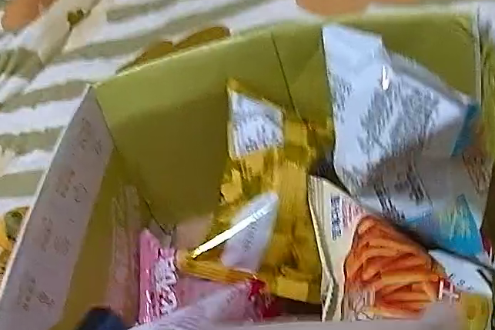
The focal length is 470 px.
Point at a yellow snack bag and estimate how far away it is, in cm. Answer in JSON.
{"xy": [262, 221], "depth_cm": 23.0}
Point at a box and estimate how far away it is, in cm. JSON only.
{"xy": [143, 148], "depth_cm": 29.1}
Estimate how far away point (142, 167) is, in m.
0.30
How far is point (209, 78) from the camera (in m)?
0.27
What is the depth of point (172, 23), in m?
0.86
